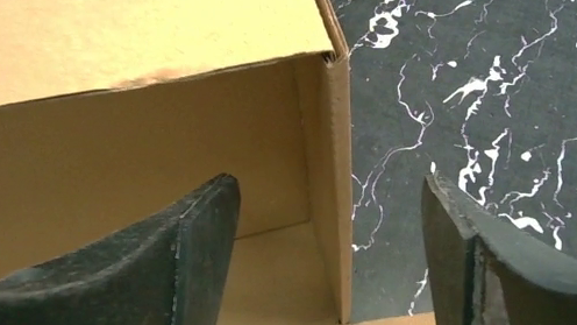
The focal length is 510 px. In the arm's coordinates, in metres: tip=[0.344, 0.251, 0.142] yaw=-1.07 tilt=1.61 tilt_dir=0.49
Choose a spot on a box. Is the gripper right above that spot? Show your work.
Box: at (93, 72)
Going straight down, the gripper lands at: (326, 185)
Gap right in the picture ≈ -0.043 m
Gap up in the picture ≈ -0.010 m (measured in the arm's xy plane; from this camera angle, the point appears above the landing spot)
Picture right, in the arm's axes = (cos(yaw), sin(yaw)) = (cos(-1.07), sin(-1.07)) = (0.480, -0.877)
Picture up, in the arm's axes = (-sin(yaw), cos(yaw)) = (0.877, 0.480)
Move = gap right × picture right + gap up × picture up = -0.043 × (0.480, -0.877) + (-0.010) × (0.877, 0.480) = (-0.029, 0.033) m
Target = tip + move = (0.344, 0.251) + (-0.029, 0.033) = (0.315, 0.284) m
Distance to move = √((-0.029)² + 0.033²) = 0.044 m
Lined up (within 0.02 m)? 0.044 ≥ 0.02, so no
